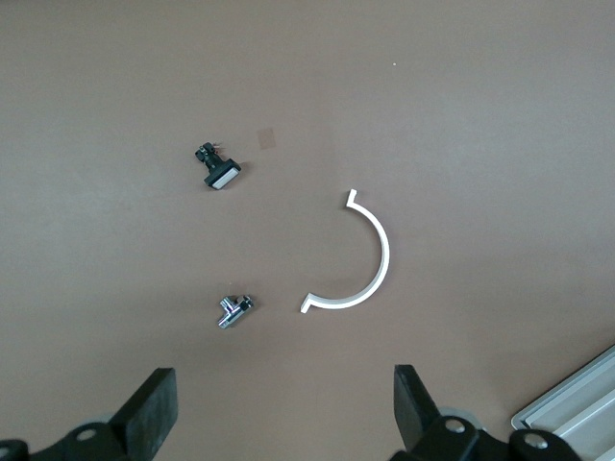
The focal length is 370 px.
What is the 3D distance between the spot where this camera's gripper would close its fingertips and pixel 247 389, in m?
0.451

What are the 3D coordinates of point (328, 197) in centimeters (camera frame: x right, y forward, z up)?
(2.6, 55.0, 5.5)

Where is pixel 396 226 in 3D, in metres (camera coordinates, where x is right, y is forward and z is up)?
(0.127, 0.549, 0.013)

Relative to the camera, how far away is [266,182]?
551 millimetres

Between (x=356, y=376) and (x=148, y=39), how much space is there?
590mm

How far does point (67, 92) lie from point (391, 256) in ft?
1.776

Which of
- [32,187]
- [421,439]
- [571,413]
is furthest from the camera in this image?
[32,187]

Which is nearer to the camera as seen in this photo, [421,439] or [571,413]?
[421,439]

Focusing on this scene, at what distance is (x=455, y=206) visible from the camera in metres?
0.545

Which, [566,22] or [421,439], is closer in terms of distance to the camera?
[421,439]

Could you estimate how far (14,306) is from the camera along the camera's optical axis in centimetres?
57.2

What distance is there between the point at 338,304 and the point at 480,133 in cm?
32.4

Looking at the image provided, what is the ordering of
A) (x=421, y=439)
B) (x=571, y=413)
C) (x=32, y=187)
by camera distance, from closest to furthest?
(x=421, y=439) → (x=571, y=413) → (x=32, y=187)

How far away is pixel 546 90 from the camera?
532 mm

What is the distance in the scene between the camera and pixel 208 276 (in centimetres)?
56.2

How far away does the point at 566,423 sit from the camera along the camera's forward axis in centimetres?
48.2

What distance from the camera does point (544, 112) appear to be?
1.752 ft

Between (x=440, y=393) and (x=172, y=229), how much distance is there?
0.476 m

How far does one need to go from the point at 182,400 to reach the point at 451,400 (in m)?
0.414

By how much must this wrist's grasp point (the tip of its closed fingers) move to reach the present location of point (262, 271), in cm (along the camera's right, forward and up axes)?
(-6.1, 39.5, 0.7)

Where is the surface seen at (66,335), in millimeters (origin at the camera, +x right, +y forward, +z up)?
(-378, 573, -157)

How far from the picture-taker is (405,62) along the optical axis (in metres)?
0.535

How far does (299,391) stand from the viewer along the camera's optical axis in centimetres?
56.8

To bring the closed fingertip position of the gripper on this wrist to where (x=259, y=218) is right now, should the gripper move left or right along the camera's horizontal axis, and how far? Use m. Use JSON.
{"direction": "left", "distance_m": 0.065}

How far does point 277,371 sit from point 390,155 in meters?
0.366

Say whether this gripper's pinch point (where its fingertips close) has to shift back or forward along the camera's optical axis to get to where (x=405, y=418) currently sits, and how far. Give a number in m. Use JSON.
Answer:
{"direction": "back", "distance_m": 0.034}
